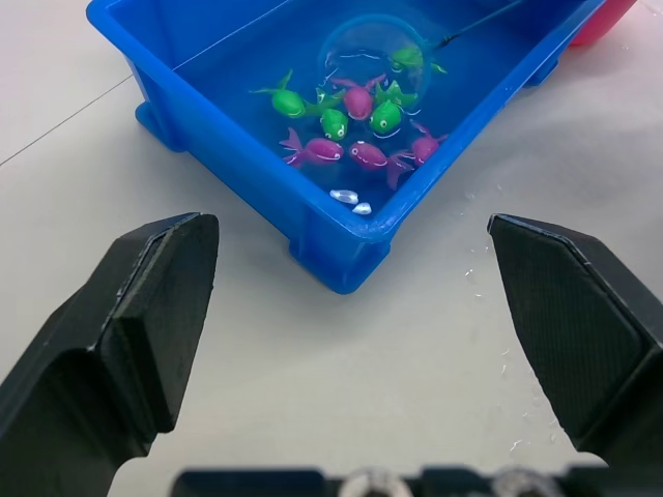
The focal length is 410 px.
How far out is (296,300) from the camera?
24.4 centimetres

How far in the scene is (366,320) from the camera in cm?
24.4

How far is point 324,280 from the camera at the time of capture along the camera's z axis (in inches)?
9.51

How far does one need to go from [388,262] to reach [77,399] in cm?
21.5

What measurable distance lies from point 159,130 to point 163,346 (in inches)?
9.17

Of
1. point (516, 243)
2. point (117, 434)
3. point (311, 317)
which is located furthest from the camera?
point (311, 317)

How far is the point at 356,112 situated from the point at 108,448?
9.25 inches

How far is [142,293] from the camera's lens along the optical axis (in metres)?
0.060

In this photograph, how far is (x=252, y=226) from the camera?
0.257 meters

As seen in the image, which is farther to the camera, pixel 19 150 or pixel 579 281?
pixel 19 150

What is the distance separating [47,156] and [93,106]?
0.166 ft

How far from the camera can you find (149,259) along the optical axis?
6.6 cm

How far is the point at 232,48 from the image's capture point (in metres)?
0.280

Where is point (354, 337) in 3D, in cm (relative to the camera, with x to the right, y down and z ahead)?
(1.4, 5.2, 23.9)

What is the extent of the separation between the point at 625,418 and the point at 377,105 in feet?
0.772

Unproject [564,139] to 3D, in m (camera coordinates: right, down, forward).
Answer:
(0.190, -0.088, 0.328)

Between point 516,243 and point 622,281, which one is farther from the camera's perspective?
point 516,243

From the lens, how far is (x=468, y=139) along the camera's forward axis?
20.0 centimetres

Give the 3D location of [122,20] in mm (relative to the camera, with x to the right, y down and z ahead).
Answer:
(-111, -121, 214)

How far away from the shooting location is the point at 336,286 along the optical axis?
0.235 m

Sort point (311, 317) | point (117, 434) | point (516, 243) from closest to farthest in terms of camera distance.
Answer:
point (117, 434) → point (516, 243) → point (311, 317)

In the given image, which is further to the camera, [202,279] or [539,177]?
[539,177]

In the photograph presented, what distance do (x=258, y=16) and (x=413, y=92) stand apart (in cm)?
12.2
